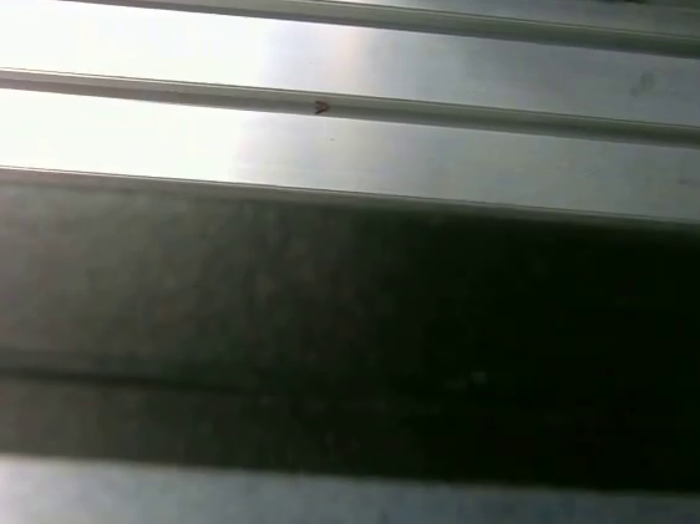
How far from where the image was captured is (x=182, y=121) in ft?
0.62

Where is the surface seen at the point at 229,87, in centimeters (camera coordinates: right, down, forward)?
(-4.8, -6.9, 19.5)

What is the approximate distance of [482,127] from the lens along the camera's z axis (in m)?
0.20

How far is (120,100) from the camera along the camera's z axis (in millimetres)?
193

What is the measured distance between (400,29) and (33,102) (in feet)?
0.49

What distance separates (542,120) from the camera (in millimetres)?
200

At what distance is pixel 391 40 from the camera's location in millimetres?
202

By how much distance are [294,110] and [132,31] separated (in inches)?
2.87

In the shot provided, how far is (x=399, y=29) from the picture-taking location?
0.21 m

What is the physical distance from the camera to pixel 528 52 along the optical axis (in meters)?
0.20

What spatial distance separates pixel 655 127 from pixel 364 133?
0.12 meters

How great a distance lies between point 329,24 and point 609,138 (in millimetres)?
124

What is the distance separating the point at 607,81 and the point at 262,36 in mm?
143

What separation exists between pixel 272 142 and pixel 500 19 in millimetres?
108

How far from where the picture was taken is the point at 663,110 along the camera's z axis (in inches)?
7.89

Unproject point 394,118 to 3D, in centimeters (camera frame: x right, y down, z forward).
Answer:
(1.8, -5.8, 20.0)

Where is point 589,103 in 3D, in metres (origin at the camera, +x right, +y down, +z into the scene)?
(0.098, -0.065, 0.200)

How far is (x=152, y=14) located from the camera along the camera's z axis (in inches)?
7.87
